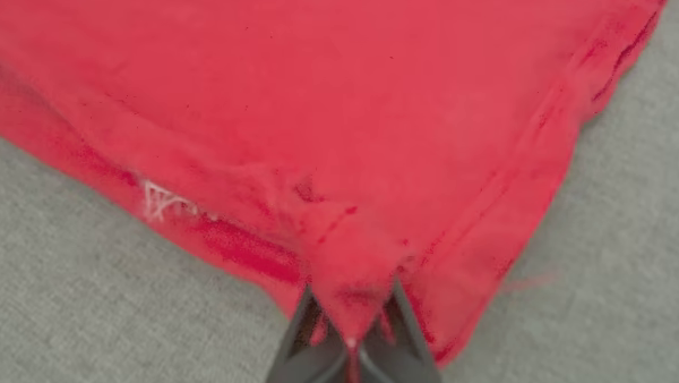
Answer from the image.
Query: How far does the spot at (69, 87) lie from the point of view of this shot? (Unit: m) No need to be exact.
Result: 0.20
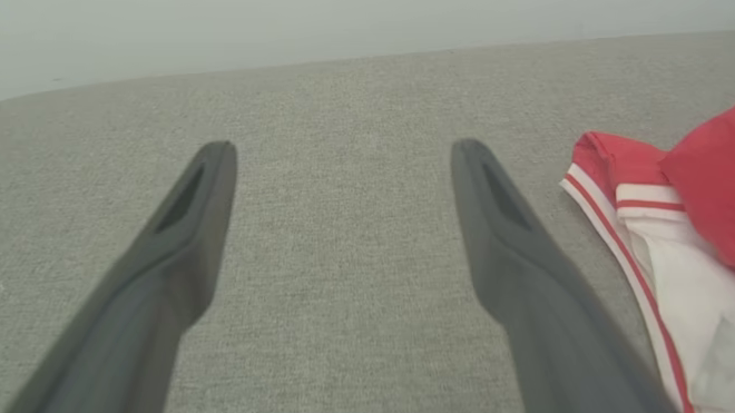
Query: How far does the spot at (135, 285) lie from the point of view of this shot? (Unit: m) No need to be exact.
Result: 0.08
